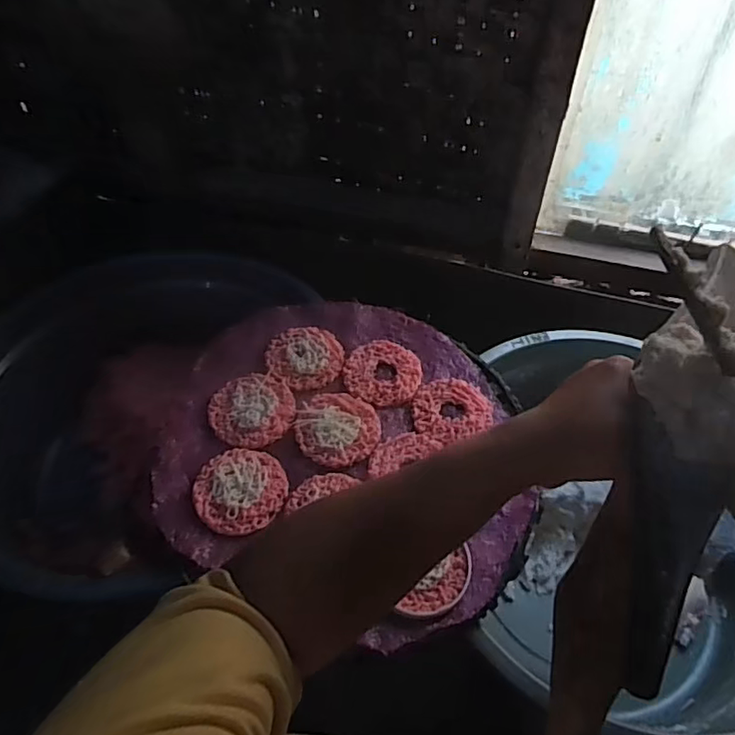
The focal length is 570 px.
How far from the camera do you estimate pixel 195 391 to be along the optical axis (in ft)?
1.868

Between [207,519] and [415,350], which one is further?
[415,350]

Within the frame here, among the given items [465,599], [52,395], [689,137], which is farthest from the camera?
[689,137]

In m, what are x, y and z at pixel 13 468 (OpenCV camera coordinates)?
(-0.388, 0.110, 0.665)

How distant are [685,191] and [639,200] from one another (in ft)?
0.553

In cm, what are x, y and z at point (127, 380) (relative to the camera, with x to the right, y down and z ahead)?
(-30.8, 1.4, 76.4)

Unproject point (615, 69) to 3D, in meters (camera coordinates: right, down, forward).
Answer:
(0.853, -1.022, 1.829)

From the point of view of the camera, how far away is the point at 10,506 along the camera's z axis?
66.4cm

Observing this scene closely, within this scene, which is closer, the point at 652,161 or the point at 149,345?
the point at 149,345

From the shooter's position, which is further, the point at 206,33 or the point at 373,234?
the point at 373,234

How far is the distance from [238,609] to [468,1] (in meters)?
0.692

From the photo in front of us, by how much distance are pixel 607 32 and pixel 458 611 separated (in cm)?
195.4

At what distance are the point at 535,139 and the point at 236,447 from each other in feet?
1.612

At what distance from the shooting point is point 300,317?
2.109ft

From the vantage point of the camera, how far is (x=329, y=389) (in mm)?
592

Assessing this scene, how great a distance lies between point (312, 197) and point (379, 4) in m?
0.319

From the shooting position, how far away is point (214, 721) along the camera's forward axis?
0.237 m

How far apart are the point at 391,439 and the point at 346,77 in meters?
0.527

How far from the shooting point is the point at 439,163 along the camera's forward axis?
32.32 inches

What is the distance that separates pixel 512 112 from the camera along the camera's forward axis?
725 mm

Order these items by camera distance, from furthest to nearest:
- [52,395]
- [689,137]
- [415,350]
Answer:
1. [689,137]
2. [52,395]
3. [415,350]

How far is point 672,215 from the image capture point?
212.5 cm

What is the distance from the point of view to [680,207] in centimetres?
213.4
